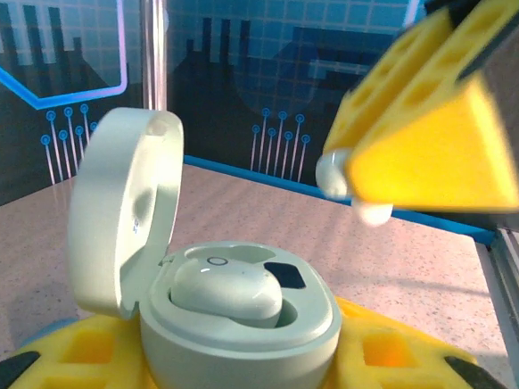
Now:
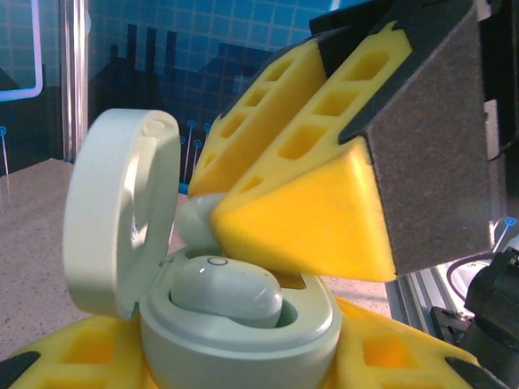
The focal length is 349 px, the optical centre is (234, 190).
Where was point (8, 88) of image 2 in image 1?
[99, 87]
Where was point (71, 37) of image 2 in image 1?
[151, 35]
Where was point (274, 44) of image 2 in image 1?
[351, 22]
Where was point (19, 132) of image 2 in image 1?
hidden
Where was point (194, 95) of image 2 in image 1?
[268, 82]
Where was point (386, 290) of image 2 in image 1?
[486, 285]
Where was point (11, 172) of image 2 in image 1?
hidden
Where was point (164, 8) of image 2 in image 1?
out of view
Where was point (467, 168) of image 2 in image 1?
out of view
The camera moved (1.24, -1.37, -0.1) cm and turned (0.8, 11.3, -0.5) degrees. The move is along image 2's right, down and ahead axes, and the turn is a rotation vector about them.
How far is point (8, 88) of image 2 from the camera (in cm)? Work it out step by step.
In image 1: (99, 87)
Lens distortion: small
Corrected for the turn = (99, 87) rotated by (-0.8, -11.3, 0.5) degrees = (14, 80)
Shift in y = 80 - 88 = -8 px, too small to triangulate
Depth by eye ~ 62.1 cm
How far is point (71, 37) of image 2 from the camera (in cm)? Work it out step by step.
In image 1: (151, 35)
Lens distortion: small
Corrected for the turn = (151, 35) rotated by (-0.8, -11.3, 0.5) degrees = (76, 29)
Shift in y = 29 - 37 = -8 px, too small to triangulate
Depth by eye ~ 69.7 cm
